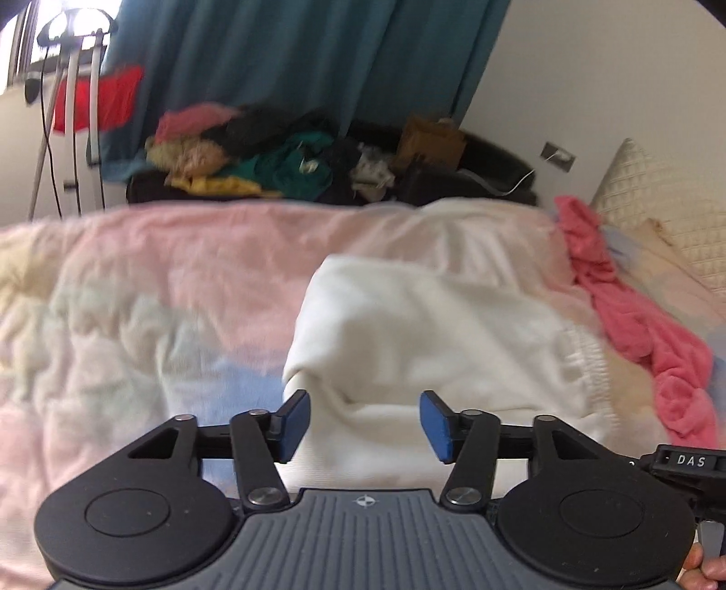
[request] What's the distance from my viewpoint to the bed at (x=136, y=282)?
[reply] 31.5 cm, roughly.
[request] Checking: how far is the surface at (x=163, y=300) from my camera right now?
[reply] Maybe 31.6 cm.
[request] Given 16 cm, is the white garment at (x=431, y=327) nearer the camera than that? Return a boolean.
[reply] False
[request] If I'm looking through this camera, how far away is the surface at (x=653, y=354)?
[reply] Estimated at 51.5 cm.
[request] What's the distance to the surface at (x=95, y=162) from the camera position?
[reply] It's roughly 75.7 cm from the lens.
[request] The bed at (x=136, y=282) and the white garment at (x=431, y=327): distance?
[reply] That's roughly 32.3 cm.
